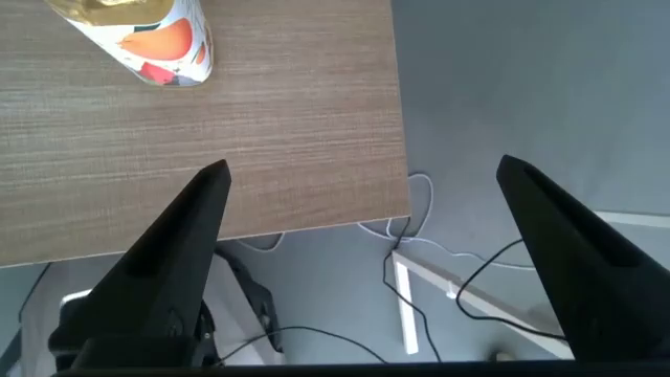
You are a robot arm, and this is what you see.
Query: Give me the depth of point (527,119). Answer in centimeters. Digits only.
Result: 119.8
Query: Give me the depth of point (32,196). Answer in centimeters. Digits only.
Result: 27.7
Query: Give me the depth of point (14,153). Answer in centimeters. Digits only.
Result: 27.5
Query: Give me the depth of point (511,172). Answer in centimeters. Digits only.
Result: 11.2
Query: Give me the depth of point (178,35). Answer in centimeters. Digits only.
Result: 20.4
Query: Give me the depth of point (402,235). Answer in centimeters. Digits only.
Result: 108.6
